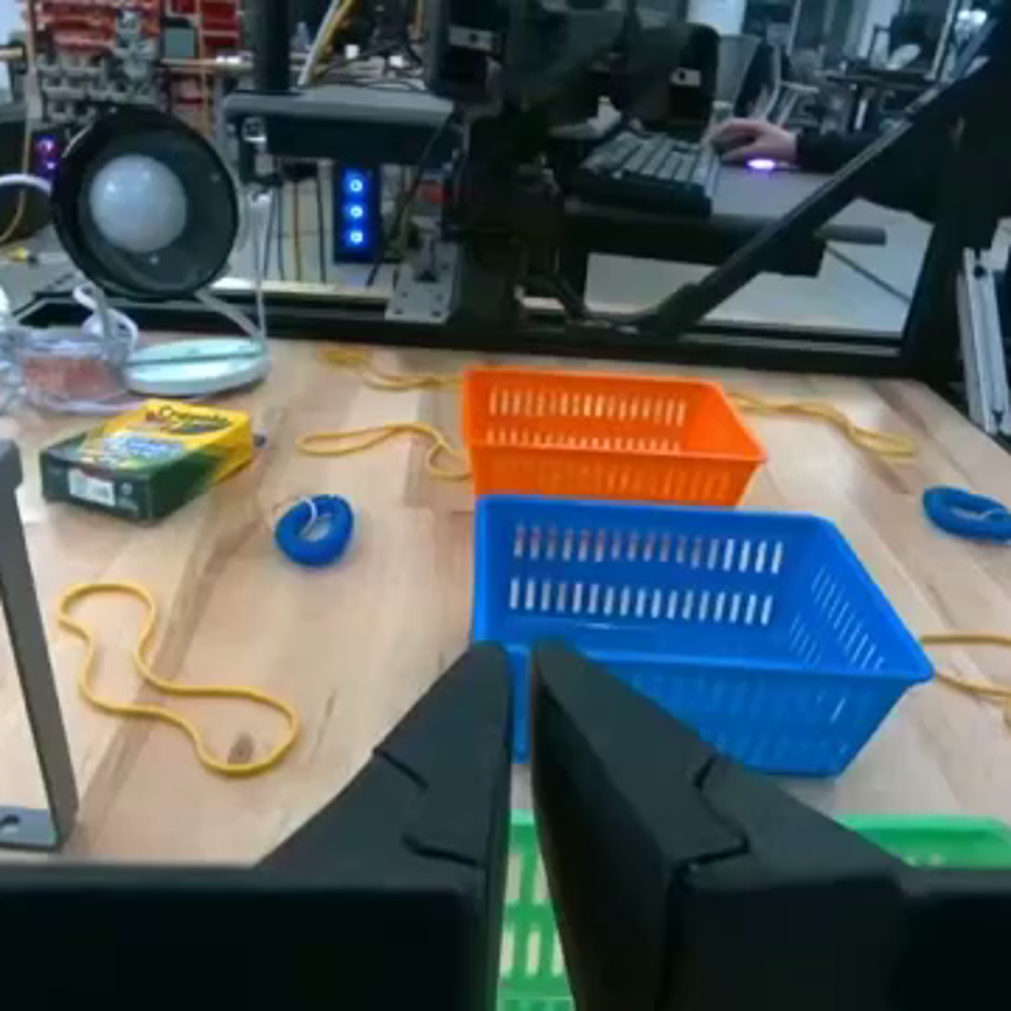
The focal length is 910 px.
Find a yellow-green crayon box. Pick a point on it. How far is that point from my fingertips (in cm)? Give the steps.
Where the fingertips would meet: at (522, 674), depth ≈ 11.0 cm
Yellow-green crayon box: at (133, 467), depth ≈ 46.4 cm
Ahead = object depth − fingertip depth = 46.4 − 11.0 = 35.4 cm
Right of the fingertips ≈ -16.6 cm
Down from the fingertips ≈ -4.3 cm
Straight-line distance = √(ahead² + right² + down²) = √(35.4² + (-16.6)² + (-4.3)²) = 39.3 cm
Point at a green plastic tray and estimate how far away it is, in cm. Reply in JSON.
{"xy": [925, 841], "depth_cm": 23.9}
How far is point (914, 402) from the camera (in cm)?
69.2
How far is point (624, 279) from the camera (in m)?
1.061
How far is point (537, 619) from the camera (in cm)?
40.2
